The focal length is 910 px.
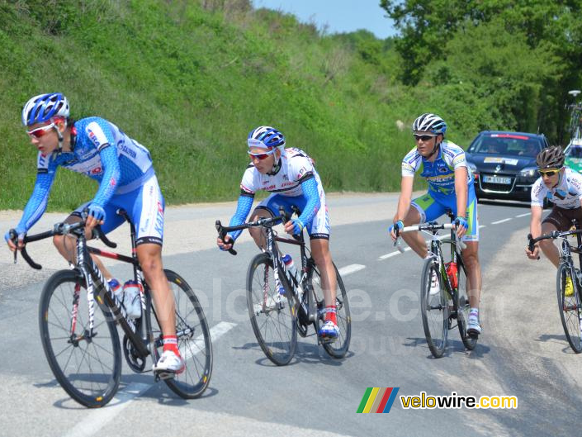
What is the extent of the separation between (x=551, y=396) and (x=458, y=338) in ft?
6.66

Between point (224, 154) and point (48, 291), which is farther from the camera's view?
point (224, 154)

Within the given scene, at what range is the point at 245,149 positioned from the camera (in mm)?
30936

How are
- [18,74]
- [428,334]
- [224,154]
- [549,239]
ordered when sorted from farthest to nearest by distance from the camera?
[224,154], [18,74], [549,239], [428,334]

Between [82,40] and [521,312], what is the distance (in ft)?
74.1

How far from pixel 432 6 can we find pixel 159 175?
147 feet

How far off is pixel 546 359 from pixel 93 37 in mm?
24817

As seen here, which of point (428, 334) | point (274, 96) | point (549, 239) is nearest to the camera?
point (428, 334)

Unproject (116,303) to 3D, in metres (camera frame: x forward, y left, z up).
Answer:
(5.31, 1.01, -0.49)

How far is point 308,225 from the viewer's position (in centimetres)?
709

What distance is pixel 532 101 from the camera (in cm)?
6077

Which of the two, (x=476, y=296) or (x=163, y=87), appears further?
(x=163, y=87)

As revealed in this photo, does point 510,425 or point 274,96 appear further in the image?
point 274,96

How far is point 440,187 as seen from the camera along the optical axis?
8207mm

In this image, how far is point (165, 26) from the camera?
3420 centimetres

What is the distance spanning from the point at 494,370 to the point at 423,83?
52081 millimetres

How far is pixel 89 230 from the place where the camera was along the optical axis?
5.01m

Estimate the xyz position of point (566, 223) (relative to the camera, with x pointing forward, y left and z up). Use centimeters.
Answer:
(927, -281, -5)

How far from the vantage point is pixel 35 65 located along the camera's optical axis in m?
25.9

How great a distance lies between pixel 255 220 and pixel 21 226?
2033mm

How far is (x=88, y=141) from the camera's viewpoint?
5487 mm

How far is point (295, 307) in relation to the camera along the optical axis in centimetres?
685

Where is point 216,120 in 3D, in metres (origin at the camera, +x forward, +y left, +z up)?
(32.02, 2.60, 3.44)
